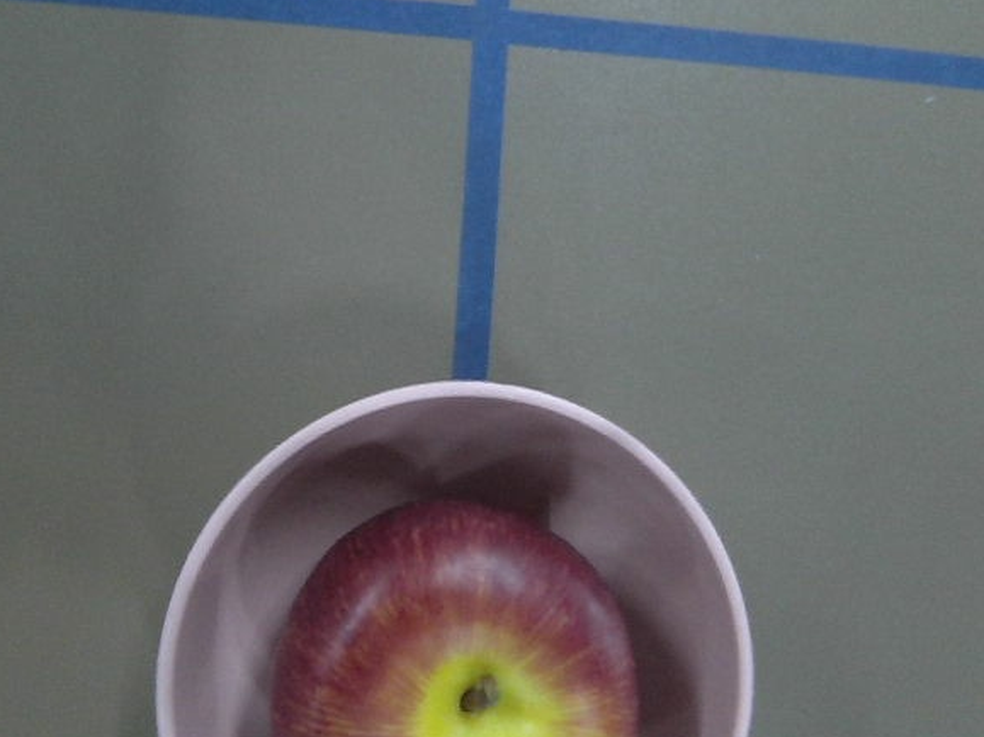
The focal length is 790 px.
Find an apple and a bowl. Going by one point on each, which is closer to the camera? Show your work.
Apple: at (452, 642), depth: about 16.3 cm
Bowl: at (524, 450), depth: about 18.6 cm
Depths: 16.3 < 18.6
Closer: apple
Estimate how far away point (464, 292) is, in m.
0.22
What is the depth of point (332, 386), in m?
0.22
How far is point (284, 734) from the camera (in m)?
0.16
